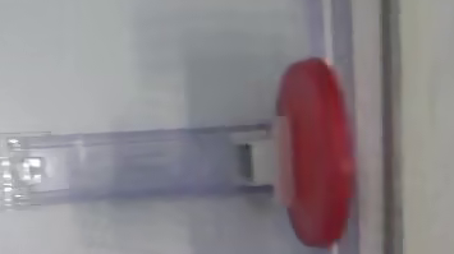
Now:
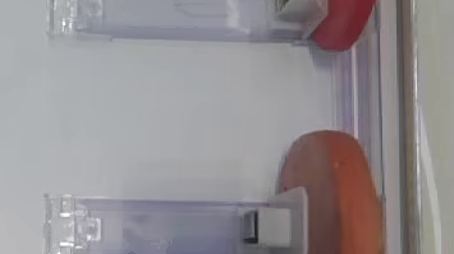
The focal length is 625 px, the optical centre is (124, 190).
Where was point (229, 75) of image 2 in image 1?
[192, 234]
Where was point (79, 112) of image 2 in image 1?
out of view
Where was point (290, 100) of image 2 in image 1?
out of view
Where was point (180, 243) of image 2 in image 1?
out of view
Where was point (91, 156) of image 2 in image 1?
out of view
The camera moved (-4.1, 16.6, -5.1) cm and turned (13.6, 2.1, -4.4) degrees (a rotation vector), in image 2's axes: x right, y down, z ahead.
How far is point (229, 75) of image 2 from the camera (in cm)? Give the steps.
Match in image 1: (192, 234)
Lens distortion: small
With the camera's turn undone = (192, 234) rotated by (-13.6, -2.1, 4.4) degrees = (162, 393)
Parallax in y = 393 − 75 = 318 px
Pixels from centre = 393 − 190 = 203 px
Depth = (focal length × move down − pixels from centre × move ahead) / parallax = (625 × 16.6 − 203 × (-5.1)) / 318 = (10375 − (-1035.3)) / 318 = 11410.3 / 318 = 35.9 cm
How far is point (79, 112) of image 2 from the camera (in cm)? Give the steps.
Match in image 1: out of view, so can't triangulate
Estimated depth ≈ 35.1 cm
